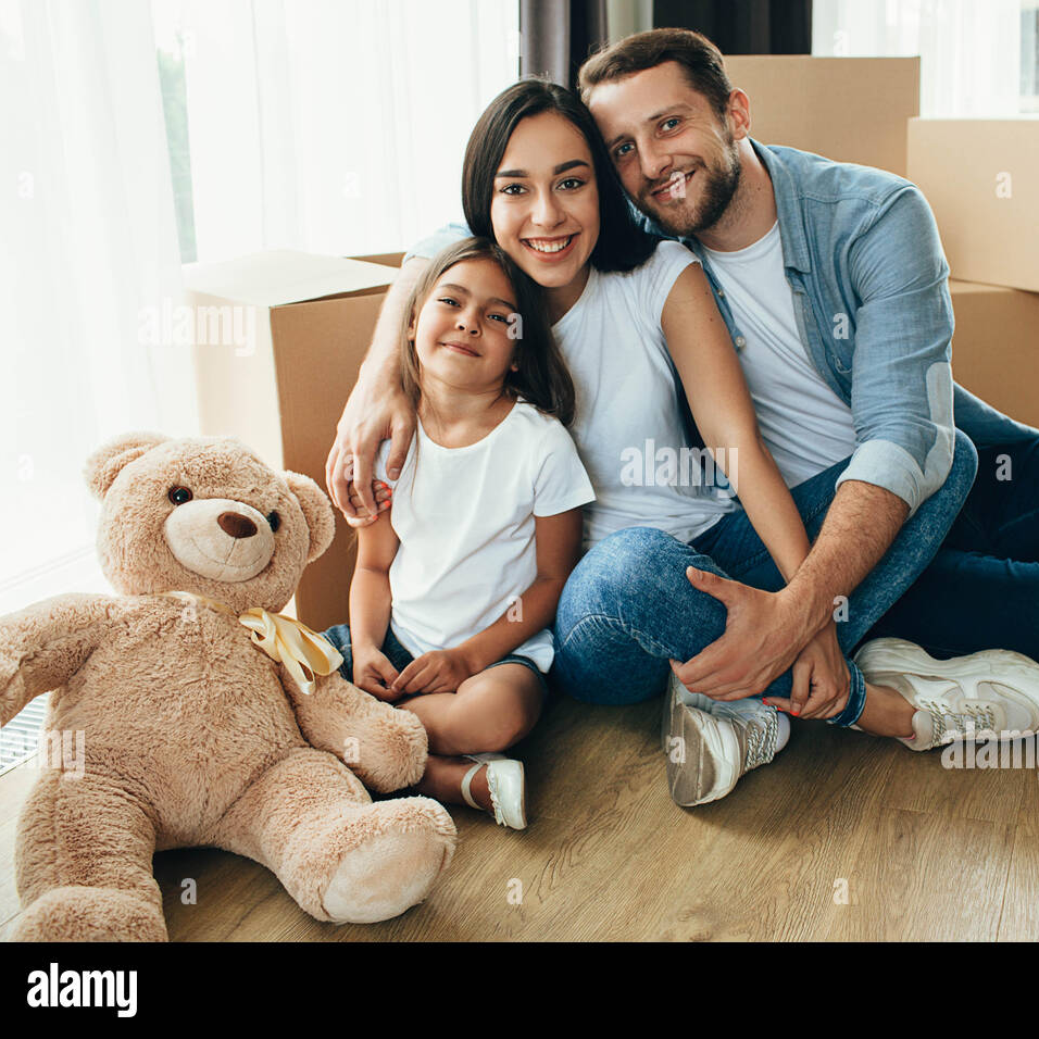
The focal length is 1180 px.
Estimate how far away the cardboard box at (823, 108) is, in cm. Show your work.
Edges: (726, 69), (920, 72)
Real span: about 36.6 cm
Span in the image = sqrt((920 - 726)^2 + (72 - 69)^2) = 194 px
Depth = focal length * real span / span in the image = 1180 * 36.6 / 194 = 222.6 cm
